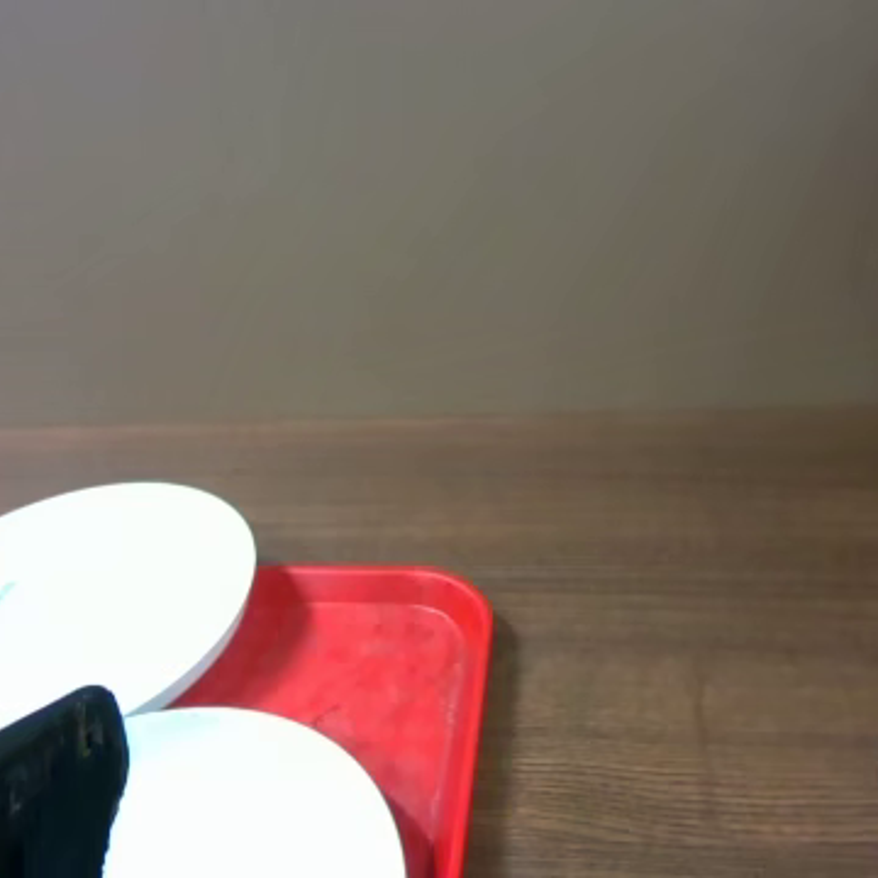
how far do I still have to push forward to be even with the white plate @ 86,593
0.269 m

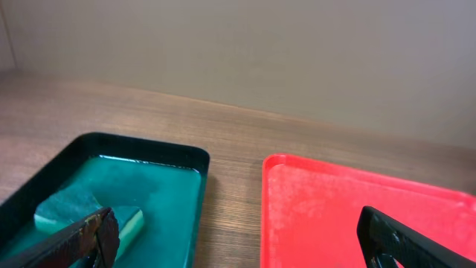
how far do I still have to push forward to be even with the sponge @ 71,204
0.119 m

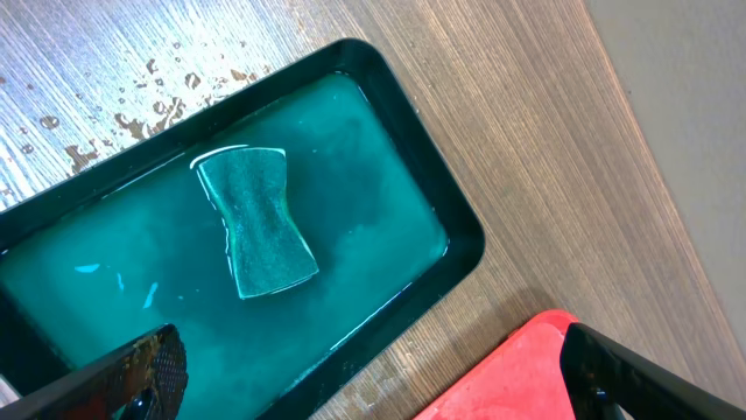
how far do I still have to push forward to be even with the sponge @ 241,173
0.148 m

